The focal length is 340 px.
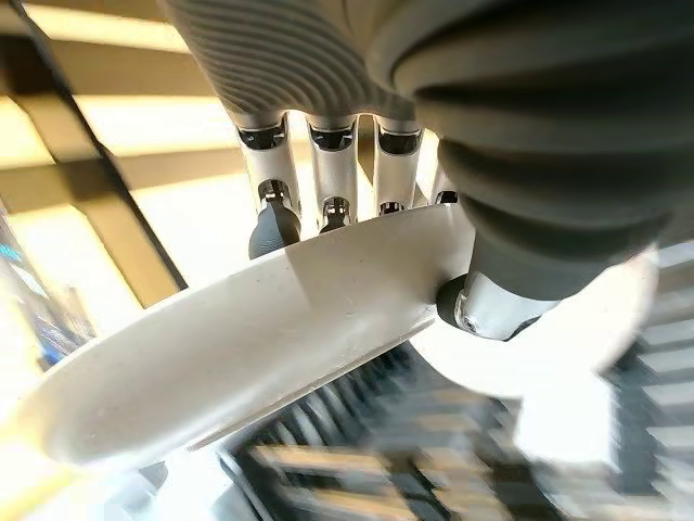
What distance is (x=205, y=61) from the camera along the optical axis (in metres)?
0.074

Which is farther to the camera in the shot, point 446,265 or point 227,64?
point 446,265

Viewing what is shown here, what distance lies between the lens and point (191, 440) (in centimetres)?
10.1

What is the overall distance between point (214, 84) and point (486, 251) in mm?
76

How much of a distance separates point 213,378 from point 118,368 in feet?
0.072

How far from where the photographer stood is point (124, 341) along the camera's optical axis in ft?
0.274

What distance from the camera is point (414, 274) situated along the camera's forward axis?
111 mm

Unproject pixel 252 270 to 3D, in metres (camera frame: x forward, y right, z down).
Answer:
(0.087, -0.026, -0.002)

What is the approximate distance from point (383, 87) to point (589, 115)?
3.8cm

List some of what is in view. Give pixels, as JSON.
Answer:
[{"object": "rack", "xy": [359, 456]}, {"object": "plate", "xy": [251, 338]}]

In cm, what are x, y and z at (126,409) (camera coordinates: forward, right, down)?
(8.8, -5.9, 3.3)

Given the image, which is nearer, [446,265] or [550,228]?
[550,228]

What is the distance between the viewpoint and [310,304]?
0.309 feet

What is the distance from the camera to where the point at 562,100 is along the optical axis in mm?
47

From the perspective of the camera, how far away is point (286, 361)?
3.84 inches

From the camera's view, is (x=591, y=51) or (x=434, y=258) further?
(x=434, y=258)

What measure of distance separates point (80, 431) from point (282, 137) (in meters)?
0.103

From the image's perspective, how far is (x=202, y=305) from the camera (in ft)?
0.279
